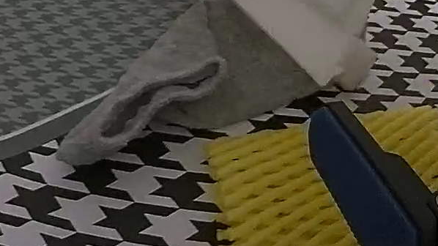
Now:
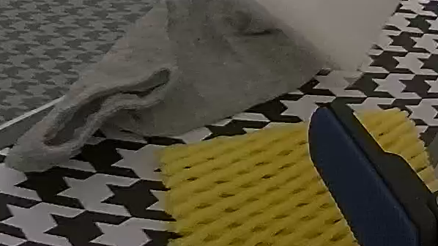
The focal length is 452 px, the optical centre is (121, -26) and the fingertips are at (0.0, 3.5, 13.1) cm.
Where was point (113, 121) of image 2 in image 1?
[161, 113]
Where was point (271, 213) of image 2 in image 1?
[315, 203]
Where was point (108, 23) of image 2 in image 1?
[151, 19]
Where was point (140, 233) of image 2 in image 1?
[188, 224]
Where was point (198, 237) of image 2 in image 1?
[248, 226]
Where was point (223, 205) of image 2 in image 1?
[270, 196]
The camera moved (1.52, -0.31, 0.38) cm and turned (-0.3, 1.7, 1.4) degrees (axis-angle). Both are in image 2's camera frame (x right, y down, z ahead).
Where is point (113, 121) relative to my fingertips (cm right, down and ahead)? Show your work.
Same point in image 1: (161, 113)
Lens distortion: small
With the camera's turn undone = (161, 113) rotated by (0.3, -1.7, -1.4) degrees = (151, 109)
Disparity in x = 151 − 113 = 38 px
Pixels from centre = 151 − 121 = 30 px
Depth = (focal length × move right − pixels from centre × move ahead) / disparity = (452 × 1.52 − 30 × 0.38) / 38 = (687.04 − 11.4) / 38 = 675.64 / 38 = 17.8 cm
Right of the camera ≈ -0.3 cm
Down from the camera ≈ 6.0 cm
From the fingertips = (right, down, depth) − fingertips = (-0.3, 6.0, 17.8) − (0.0, 3.5, 13.1) = (-0.3, 2.5, 4.7) cm
Between the fingers? no
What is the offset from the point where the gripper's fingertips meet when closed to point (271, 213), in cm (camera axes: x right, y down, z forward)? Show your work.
Same point in image 1: (315, 203)
Lens distortion: too large to triangulate
Depth by eye ≈ 13.5 cm
Right of the camera ≈ 5.2 cm
Down from the camera ≈ 8.3 cm
From the fingertips = (right, down, depth) − fingertips = (5.2, 8.3, 13.5) − (0.0, 3.5, 13.1) = (5.2, 4.8, 0.4) cm
Between the fingers? no
